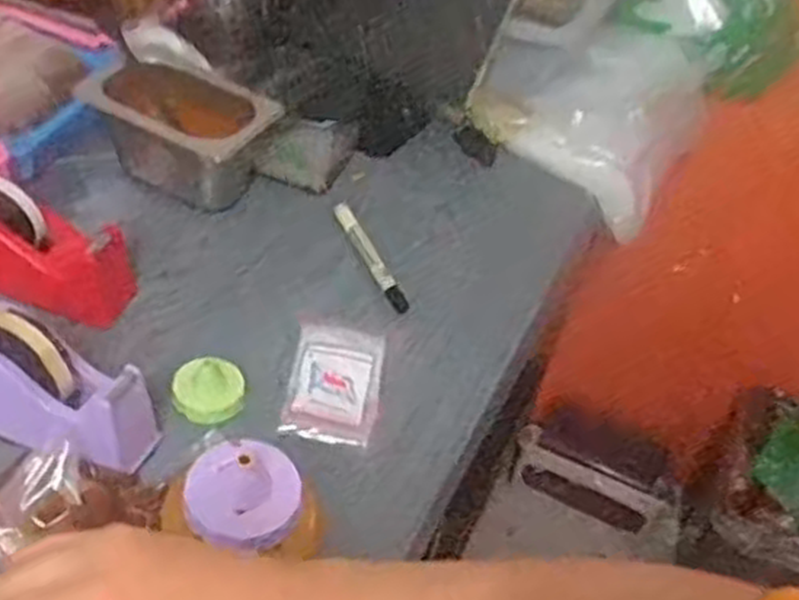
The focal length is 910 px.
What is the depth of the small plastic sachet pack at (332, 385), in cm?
76.2
